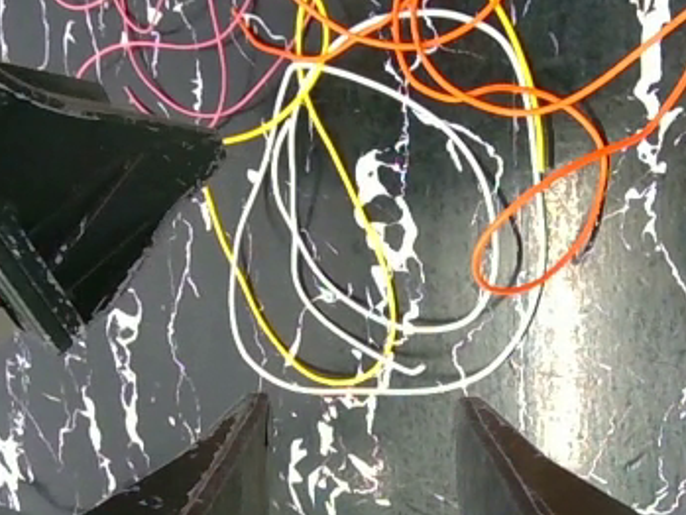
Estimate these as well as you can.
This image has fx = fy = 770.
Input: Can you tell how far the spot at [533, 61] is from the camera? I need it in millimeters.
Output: 242
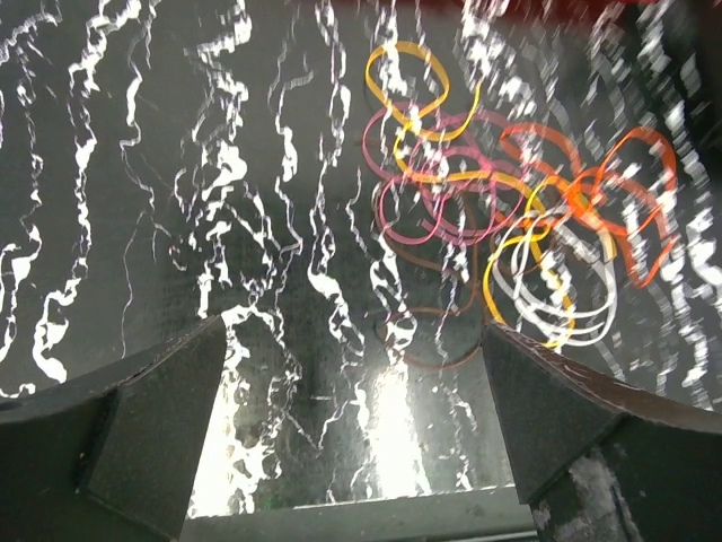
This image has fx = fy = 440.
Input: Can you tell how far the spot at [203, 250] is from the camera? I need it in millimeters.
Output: 376
